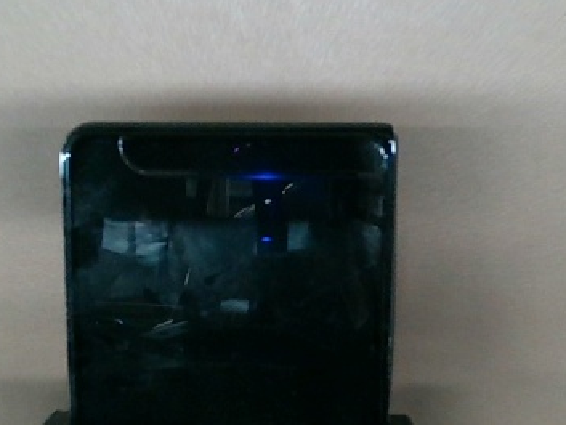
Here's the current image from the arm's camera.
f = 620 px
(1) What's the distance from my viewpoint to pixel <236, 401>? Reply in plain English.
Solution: It's 0.136 m away.
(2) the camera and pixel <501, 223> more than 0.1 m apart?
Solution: yes
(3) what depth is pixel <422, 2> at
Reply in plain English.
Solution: Maybe 0.144 m.
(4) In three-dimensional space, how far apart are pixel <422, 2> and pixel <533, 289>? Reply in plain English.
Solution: About 0.078 m.
